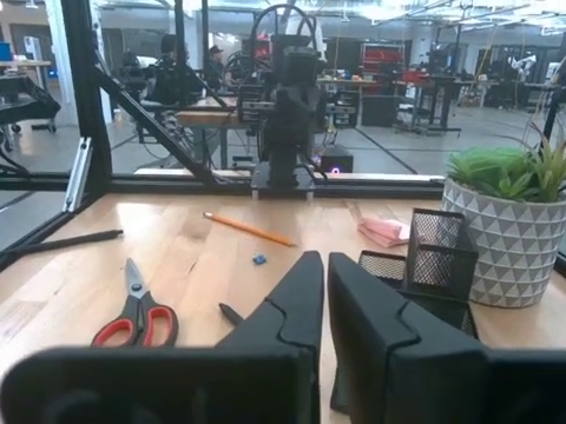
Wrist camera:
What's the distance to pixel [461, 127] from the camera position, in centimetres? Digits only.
451.9

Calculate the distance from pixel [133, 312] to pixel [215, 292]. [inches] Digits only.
3.5

